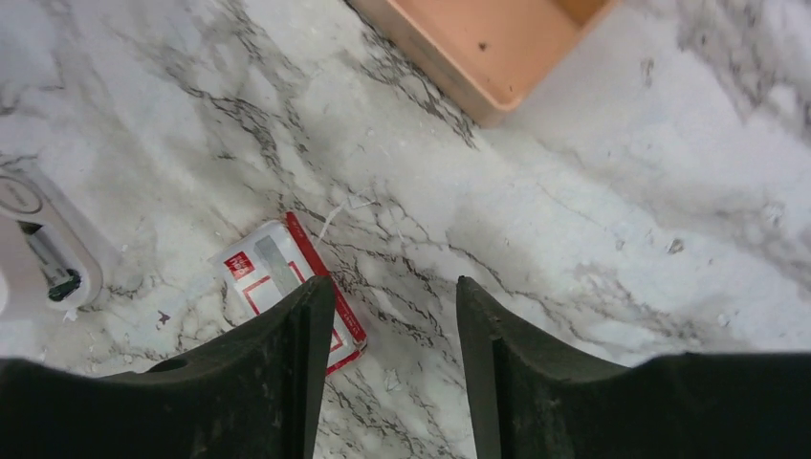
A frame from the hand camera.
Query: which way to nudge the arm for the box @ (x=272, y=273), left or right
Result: Left
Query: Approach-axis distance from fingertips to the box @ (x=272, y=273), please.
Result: 0.021 m
